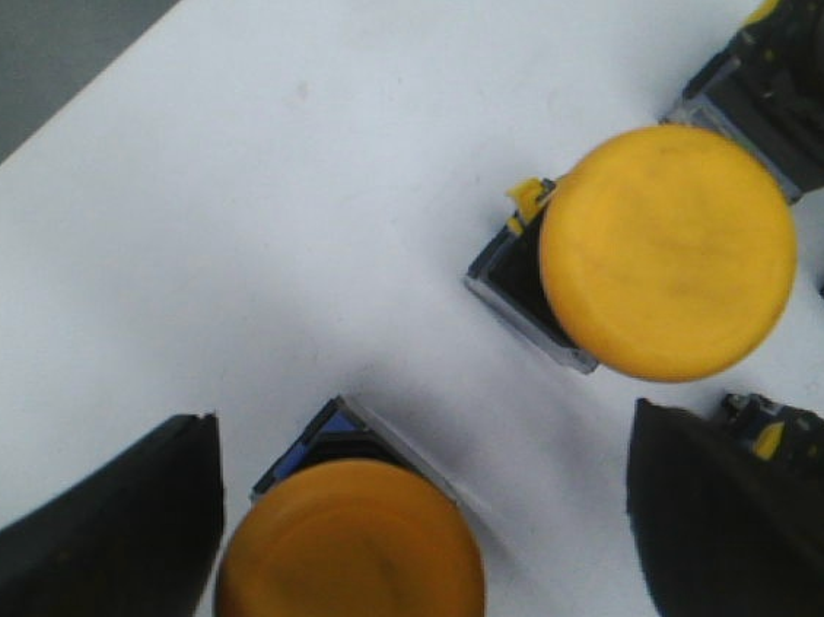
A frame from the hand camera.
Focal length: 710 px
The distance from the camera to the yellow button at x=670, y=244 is 0.10 m.
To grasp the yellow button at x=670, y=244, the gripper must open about 0.04 m.
